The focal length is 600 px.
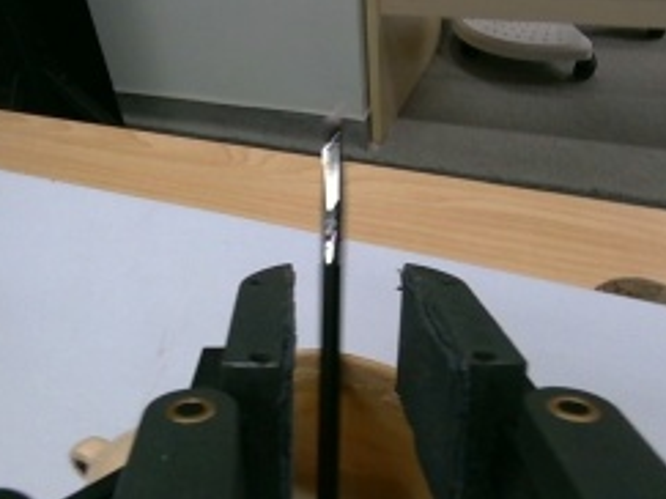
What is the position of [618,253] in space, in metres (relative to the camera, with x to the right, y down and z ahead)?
(0.146, 0.003, 0.315)

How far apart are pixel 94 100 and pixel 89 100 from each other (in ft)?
0.08

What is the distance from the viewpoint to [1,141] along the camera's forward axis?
462mm

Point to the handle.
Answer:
[330,226]

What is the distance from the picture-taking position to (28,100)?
140.8 centimetres

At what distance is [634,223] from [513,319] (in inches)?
4.60

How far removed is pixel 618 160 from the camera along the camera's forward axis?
1.40 metres

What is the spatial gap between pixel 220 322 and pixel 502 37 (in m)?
1.60

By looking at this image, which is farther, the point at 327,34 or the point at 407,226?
the point at 327,34

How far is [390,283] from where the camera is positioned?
0.29 meters

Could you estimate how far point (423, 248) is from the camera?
0.33 m

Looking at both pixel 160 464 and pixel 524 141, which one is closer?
pixel 160 464

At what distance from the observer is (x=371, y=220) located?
347 mm

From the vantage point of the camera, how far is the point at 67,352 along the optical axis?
0.873ft

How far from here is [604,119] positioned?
152.3 centimetres

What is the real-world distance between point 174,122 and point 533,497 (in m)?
1.65

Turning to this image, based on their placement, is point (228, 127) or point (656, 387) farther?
point (228, 127)

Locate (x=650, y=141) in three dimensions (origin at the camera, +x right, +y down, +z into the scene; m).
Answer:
(0.737, -0.250, 1.442)
